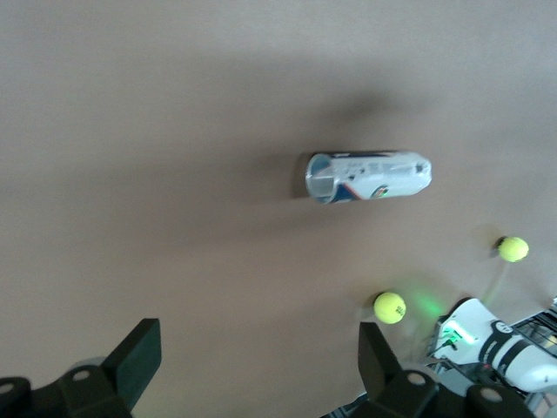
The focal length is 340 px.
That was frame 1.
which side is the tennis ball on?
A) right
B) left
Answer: A) right
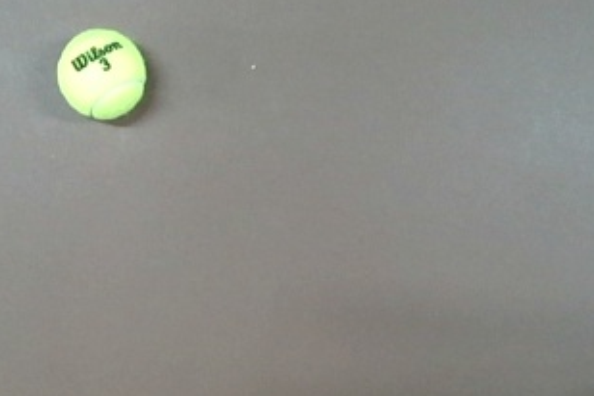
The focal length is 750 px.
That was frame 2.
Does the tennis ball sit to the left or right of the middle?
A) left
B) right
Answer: A) left
